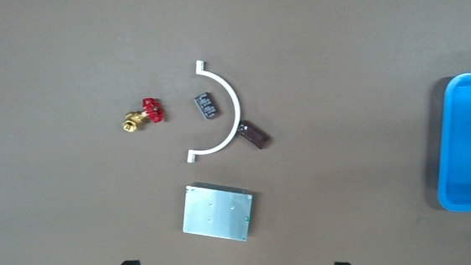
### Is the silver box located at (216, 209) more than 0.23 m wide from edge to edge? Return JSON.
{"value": false}

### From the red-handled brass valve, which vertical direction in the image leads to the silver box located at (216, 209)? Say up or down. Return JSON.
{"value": "down"}

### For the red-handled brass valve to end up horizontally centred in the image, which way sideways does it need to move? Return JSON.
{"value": "right"}

